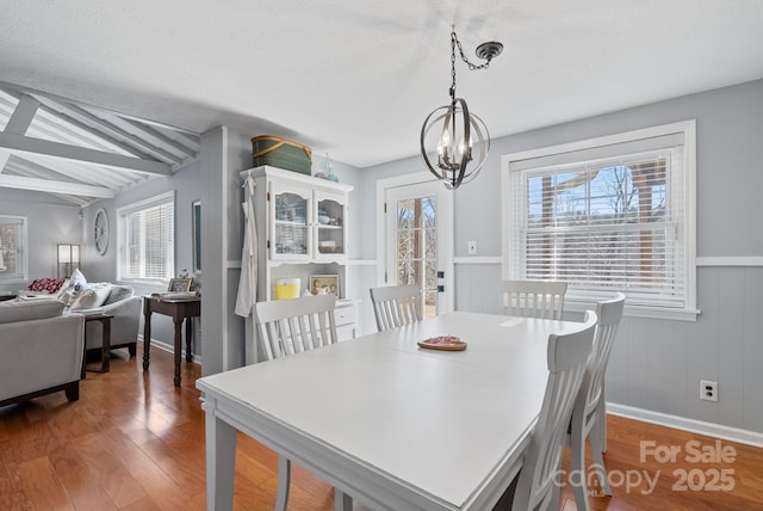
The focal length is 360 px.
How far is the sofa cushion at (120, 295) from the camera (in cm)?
455.1
